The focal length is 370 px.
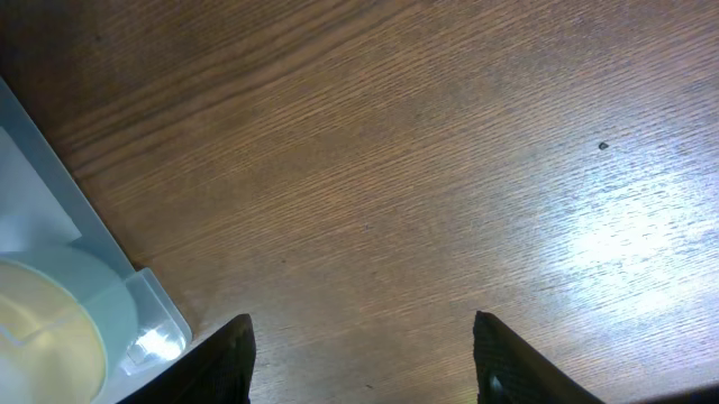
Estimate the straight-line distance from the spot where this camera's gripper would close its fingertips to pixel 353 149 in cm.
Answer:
14.9

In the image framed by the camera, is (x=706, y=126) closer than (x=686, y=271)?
Yes

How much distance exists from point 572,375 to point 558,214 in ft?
0.42

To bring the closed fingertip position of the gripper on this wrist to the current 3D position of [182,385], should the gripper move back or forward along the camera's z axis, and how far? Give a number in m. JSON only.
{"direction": "back", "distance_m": 0.034}

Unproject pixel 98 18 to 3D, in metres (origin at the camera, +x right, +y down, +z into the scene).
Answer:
(-0.157, -0.111, 0.219)

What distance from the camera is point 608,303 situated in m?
0.24

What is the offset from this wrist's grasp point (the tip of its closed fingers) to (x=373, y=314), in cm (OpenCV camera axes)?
(1.3, 4.7, 16.8)

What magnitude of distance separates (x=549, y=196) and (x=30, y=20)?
1.114ft

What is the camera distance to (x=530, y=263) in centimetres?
23.9

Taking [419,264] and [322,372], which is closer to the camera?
[419,264]

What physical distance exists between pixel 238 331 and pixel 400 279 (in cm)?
18.0

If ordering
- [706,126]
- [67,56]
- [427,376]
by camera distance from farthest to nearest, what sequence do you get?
1. [427,376]
2. [67,56]
3. [706,126]

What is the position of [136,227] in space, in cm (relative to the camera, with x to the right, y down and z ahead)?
(-15.8, 1.9, 26.0)

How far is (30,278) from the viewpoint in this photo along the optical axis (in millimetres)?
209

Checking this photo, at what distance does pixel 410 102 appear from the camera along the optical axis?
21.6 centimetres

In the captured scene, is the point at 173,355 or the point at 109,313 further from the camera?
the point at 173,355

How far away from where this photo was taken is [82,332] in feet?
0.69

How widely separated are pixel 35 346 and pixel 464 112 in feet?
0.91

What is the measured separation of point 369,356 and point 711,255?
233 mm

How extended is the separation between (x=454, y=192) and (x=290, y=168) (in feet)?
0.35

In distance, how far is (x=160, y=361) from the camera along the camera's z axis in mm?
285

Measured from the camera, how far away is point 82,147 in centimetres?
24.6

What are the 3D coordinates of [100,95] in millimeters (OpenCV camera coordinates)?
(-166, -68, 234)

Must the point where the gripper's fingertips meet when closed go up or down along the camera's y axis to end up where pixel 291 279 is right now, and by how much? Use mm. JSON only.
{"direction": "down", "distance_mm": 22}

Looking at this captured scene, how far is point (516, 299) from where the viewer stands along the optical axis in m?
0.25

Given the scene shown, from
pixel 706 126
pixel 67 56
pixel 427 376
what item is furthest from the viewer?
pixel 427 376

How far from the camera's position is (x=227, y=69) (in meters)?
0.22
